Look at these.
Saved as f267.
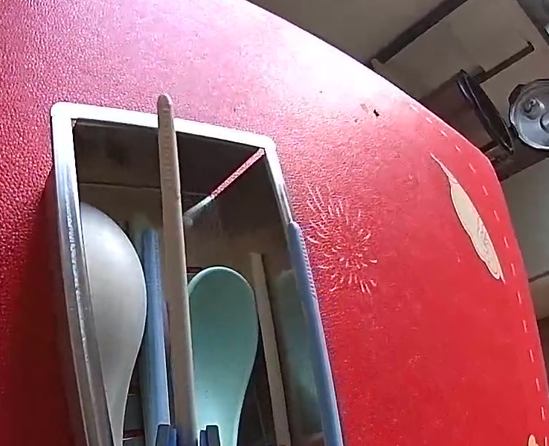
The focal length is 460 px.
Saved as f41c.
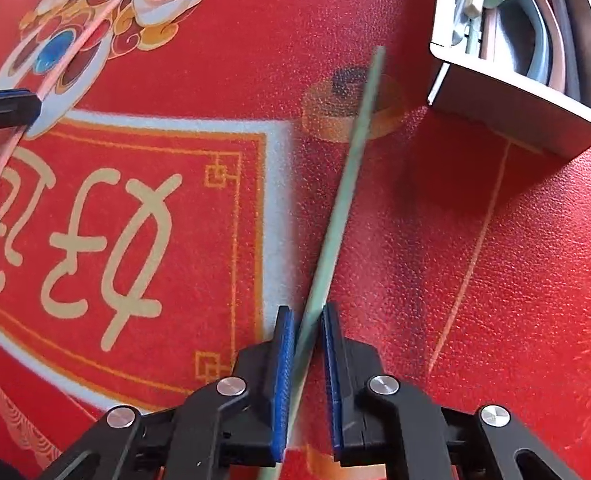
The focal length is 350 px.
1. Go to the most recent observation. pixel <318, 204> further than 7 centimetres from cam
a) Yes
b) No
a
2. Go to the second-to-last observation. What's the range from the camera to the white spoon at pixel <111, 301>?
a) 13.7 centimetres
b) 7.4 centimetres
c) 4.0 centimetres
a
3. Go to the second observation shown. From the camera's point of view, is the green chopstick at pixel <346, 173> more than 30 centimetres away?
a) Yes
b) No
b
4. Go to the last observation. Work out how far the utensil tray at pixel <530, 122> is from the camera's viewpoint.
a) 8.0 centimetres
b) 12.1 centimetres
b
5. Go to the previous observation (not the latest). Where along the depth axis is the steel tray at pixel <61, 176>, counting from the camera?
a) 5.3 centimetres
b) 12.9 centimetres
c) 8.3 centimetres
b
